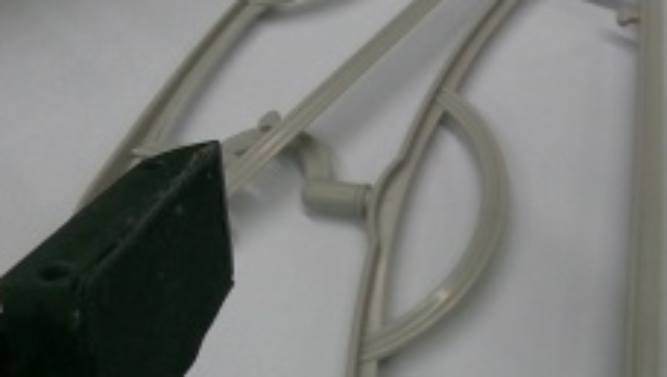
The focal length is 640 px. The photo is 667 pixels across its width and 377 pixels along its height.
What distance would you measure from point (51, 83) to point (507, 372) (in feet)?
0.86

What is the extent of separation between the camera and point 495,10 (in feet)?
0.97

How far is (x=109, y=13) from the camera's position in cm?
36.6

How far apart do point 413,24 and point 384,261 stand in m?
0.11

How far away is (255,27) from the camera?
1.096 ft

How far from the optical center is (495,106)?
0.27m

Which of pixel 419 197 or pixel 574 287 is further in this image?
pixel 419 197

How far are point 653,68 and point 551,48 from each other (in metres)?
0.05

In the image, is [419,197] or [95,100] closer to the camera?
[419,197]

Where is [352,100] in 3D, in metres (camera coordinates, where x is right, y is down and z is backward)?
(0.009, -0.040, -0.290)

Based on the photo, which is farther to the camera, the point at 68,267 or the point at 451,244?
the point at 451,244

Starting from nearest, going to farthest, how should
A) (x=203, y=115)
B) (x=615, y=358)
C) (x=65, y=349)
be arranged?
(x=65, y=349) → (x=615, y=358) → (x=203, y=115)

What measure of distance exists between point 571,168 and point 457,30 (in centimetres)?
9.7

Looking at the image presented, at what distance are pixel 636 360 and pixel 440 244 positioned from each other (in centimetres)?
7.9

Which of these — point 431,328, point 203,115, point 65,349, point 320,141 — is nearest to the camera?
point 65,349

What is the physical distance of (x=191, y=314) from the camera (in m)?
0.09

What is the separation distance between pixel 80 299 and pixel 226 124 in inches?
9.31

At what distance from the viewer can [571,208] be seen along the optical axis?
234 millimetres

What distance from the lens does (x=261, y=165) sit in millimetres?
260

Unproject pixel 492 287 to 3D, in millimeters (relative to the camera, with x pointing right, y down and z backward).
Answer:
(57, 35, -225)

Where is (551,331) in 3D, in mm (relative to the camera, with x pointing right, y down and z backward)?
(74, 49, -211)

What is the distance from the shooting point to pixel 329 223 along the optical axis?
256mm

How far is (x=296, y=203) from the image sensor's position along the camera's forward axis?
265mm
